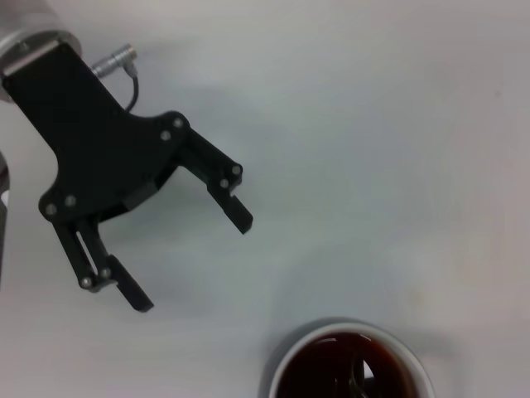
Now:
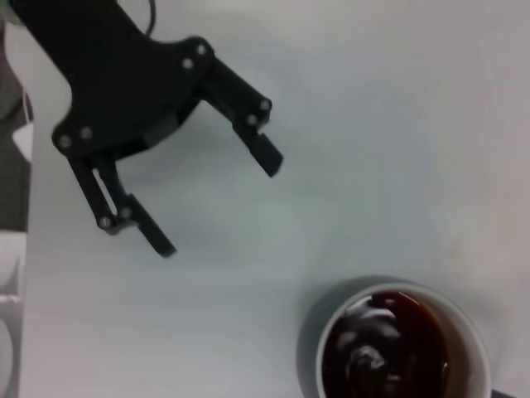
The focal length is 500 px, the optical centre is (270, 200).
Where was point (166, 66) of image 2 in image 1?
[144, 139]
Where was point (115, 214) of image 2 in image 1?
[96, 274]
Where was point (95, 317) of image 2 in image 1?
[76, 374]
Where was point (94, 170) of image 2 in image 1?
[78, 233]
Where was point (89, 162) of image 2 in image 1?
[73, 226]
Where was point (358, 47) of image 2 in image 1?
[324, 113]
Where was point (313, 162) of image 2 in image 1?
[285, 218]
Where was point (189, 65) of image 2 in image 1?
[166, 136]
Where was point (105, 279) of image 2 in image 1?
[86, 336]
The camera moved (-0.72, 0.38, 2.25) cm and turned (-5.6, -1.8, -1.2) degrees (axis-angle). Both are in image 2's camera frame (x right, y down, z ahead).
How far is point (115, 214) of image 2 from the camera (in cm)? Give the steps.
Match in image 1: (96, 274)
Lens distortion: small
With the camera's turn undone = (96, 274) rotated by (5.6, 1.8, 1.2) degrees = (114, 221)
Parallax in y = 221 - 214 = 7 px, too small to triangulate
Depth by eye: about 23.9 cm
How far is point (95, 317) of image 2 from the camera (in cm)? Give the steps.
Match in image 1: (76, 374)
Lens distortion: small
With the camera's turn undone = (76, 374) rotated by (5.6, 1.8, 1.2) degrees = (96, 315)
Parallax in y = 315 - 317 = -2 px, too small to triangulate
Depth by eye: about 31.8 cm
